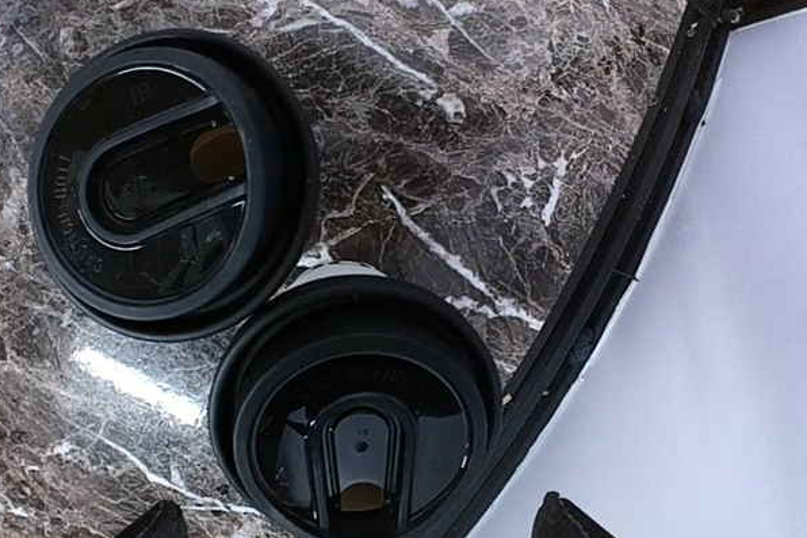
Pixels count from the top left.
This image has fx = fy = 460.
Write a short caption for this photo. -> Two lidded takeaway cups stand close together beside a black-edged white panel.
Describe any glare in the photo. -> A bright white reflection at the lower left
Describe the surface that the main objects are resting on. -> Glossy brown-grey marble-patterned surface with white veins
Guess how far the outer coffee cup seen at (358, 409) is from the lens. -> 11.9 cm
Where is the outer coffee cup seen at (358, 409) vertically relative to where my hand is pointing, in the wrist camera image? -> Up 0.9 cm
